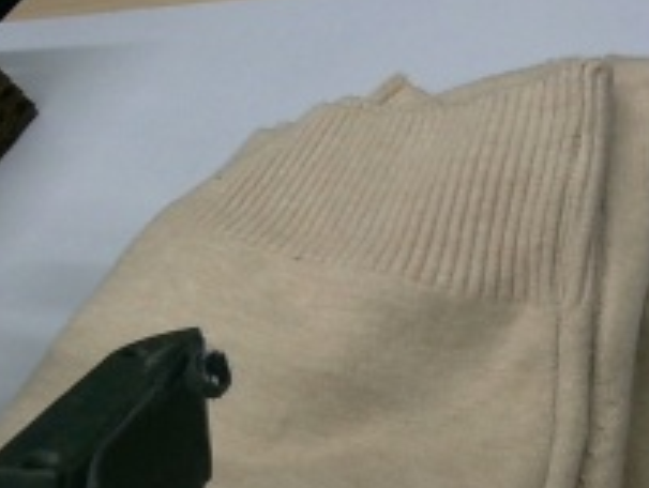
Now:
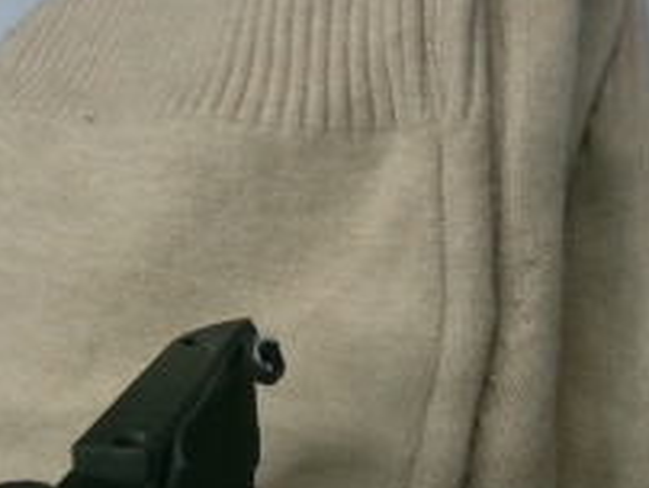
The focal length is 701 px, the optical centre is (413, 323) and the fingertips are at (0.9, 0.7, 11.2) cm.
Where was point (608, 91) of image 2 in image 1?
out of view
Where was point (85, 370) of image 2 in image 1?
[277, 437]
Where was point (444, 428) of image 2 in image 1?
out of view
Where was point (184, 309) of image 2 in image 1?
[359, 403]
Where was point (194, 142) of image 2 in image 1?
[386, 290]
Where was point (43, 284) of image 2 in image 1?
[255, 371]
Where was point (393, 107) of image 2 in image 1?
[528, 288]
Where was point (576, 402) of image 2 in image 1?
out of view
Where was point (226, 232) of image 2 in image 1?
[399, 353]
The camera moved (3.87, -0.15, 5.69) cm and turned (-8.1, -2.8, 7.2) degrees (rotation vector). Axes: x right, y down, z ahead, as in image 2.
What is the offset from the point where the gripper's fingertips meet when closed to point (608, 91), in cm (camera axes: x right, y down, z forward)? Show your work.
Match in image 1: out of view, so can't triangulate
Estimated depth ≈ 14.0 cm
Right of the camera = (x - centre x) · depth / focal length = (608 - 413) · 14.0 / 701 = 3.9 cm
Down from the camera = (y - centre y) · depth / focal length = (91 - 323) · 14.0 / 701 = -4.6 cm
From the fingertips = (right, down, depth) - fingertips = (3.9, -4.6, 14.0) - (0.9, 0.7, 11.2) = (3.0, -5.3, 2.8) cm
Is that point where the fingertips would close? no
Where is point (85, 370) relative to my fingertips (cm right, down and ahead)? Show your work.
Match in image 1: (277, 437)
Lens distortion: small
With the camera's turn undone = (277, 437) rotated by (8.1, 2.8, -7.2) degrees = (323, 350)
Parallax in x = 323 - 85 = 238 px
Pixels from centre = 323 - 413 = -90 px
Depth = (focal length · move right - pixels from centre · move ahead) / parallax = (701 · 3.87 - (-90) · 5.69) / 238 = (2712.87 - (-512.1)) / 238 = 3224.97 / 238 = 13.6 cm
Right of the camera = (x - centre x) · depth / focal length = (85 - 413) · 13.6 / 701 = -6.4 cm
Down from the camera = (y - centre y) · depth / focal length = (370 - 323) · 13.6 / 701 = 0.9 cm
From the fingertips = (right, down, depth) - fingertips = (-6.4, 0.9, 13.6) - (0.9, 0.7, 11.2) = (-7.3, 0.2, 2.4) cm
Is that point where the fingertips would close? no
